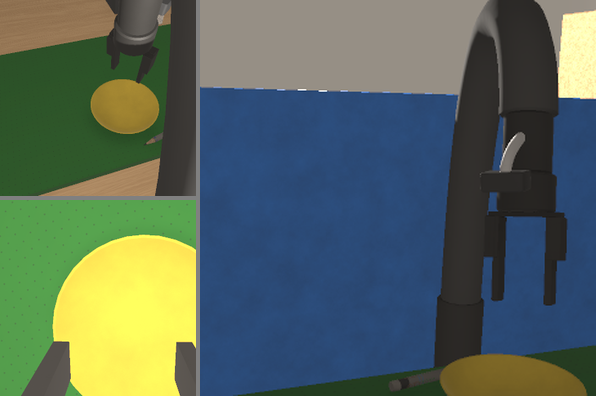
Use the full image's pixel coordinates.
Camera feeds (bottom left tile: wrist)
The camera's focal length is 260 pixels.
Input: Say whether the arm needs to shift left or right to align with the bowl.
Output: right
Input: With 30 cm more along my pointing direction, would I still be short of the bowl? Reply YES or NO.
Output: NO
